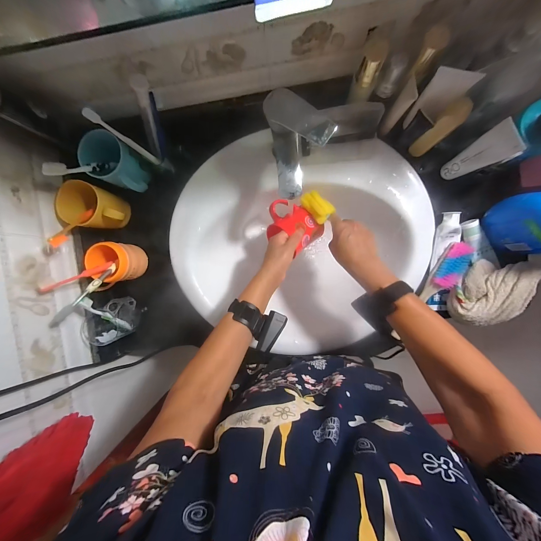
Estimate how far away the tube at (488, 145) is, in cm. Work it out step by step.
Endpoints: (440, 175), (519, 133)
True size ≈ 15.2 cm
Apparent size = √((519 - 440)² + (175 - 133)²) = 89 px
Focal length ≈ 240 px
Distance from the camera = focal length · true size / apparent size = 240 · 15.2 / 89 = 41.0 cm
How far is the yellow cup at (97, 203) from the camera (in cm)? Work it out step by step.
Endpoints: (54, 203), (130, 207)
True size ≈ 15.3 cm
Apparent size = √((130 - 54)² + (207 - 203)²) = 76 px
Distance from the camera = focal length · true size / apparent size = 240 · 15.3 / 76 = 48.3 cm
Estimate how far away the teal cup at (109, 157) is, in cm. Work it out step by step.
Endpoints: (80, 140), (147, 189)
True size ≈ 15.8 cm
Apparent size = √((147 - 80)² + (189 - 140)²) = 83 px
Distance from the camera = focal length · true size / apparent size = 240 · 15.8 / 83 = 45.7 cm
